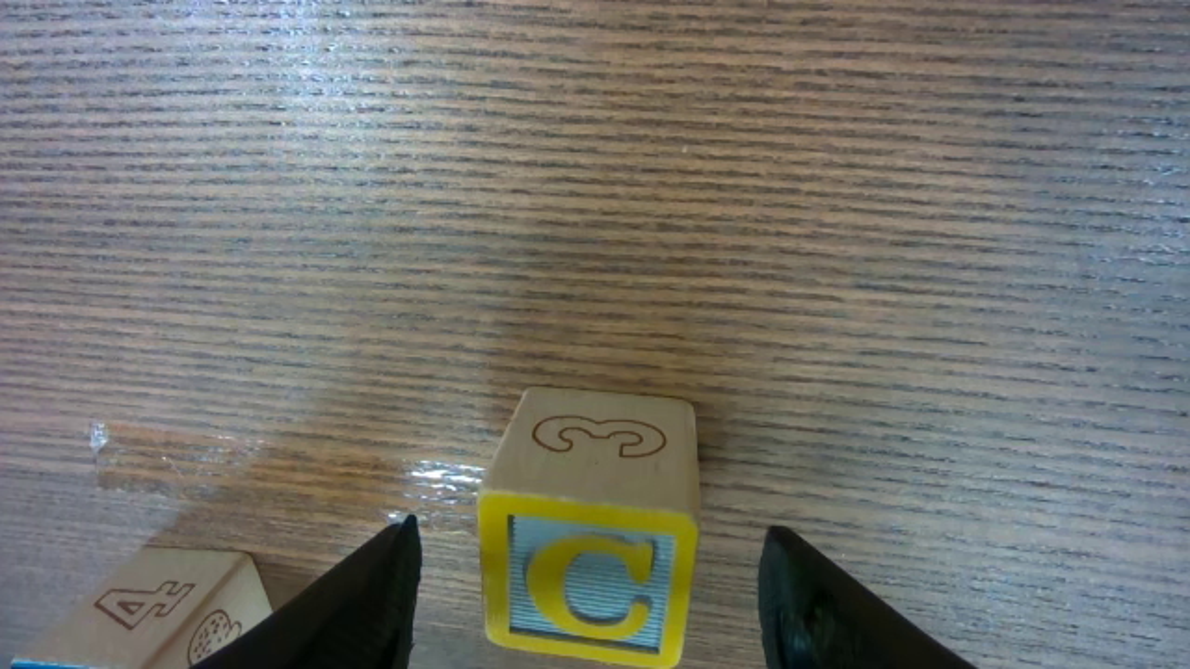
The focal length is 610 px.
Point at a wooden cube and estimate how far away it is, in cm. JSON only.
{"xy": [588, 493], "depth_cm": 8.0}
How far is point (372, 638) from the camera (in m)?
0.076
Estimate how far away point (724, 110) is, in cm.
8.6
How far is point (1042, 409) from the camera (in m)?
0.097
